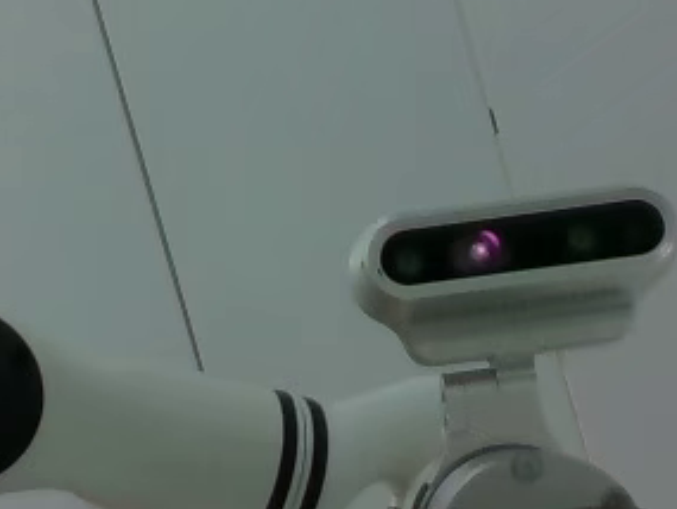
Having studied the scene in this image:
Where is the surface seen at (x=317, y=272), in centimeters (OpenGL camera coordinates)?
(-2.5, -2.1, -171.0)

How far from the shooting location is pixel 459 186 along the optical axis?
66.95 inches

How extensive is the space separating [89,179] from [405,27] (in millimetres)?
420

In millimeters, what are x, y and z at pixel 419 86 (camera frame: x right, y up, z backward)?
(95, 197, -1704)

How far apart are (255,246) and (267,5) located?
0.286m

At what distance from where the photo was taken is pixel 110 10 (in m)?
1.727

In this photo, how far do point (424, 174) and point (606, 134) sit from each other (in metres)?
0.213

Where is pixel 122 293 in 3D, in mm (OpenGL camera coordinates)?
(-262, -48, -1727)

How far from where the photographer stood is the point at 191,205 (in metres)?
1.724

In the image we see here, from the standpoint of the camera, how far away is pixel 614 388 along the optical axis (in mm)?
1686

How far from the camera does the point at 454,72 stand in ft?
5.581

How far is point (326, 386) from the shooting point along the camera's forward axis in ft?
5.583

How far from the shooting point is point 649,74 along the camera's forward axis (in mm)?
1685

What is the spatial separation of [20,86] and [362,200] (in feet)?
1.447

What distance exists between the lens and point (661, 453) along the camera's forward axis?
1681 millimetres

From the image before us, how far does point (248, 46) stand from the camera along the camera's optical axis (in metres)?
1.717

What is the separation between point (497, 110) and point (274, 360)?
1.291 ft
